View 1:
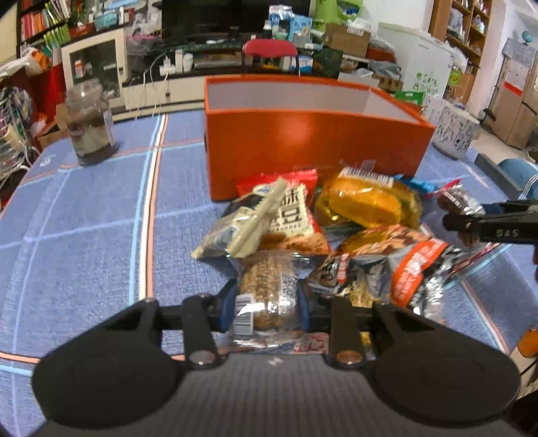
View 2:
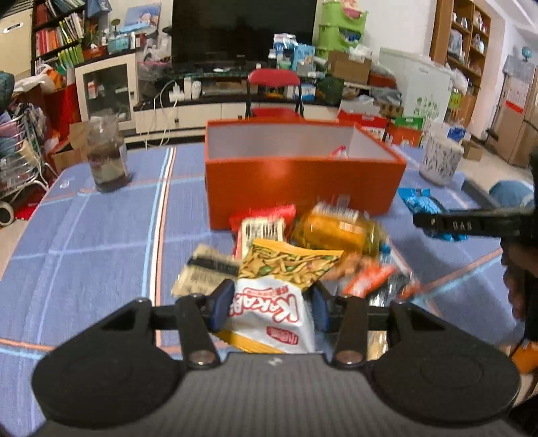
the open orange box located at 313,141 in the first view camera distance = 24.5 cm
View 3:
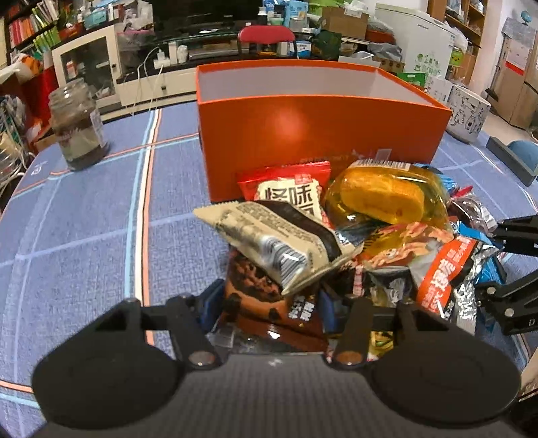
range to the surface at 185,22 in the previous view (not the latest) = 122.4 cm
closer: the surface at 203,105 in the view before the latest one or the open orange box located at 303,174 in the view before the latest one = The open orange box located at 303,174 in the view before the latest one
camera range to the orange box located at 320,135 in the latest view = 21.3 cm
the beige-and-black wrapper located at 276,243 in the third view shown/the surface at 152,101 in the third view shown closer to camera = The beige-and-black wrapper located at 276,243 in the third view shown
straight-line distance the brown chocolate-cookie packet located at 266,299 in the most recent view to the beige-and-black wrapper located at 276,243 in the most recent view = 3.0 cm
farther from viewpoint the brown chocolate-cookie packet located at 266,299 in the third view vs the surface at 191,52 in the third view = The surface at 191,52 in the third view
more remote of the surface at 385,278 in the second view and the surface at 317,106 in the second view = The surface at 317,106 in the second view
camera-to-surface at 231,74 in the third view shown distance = 29.3 cm
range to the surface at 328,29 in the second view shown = 148.9 cm
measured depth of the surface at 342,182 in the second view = 32.6 cm
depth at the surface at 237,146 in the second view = 43.0 cm
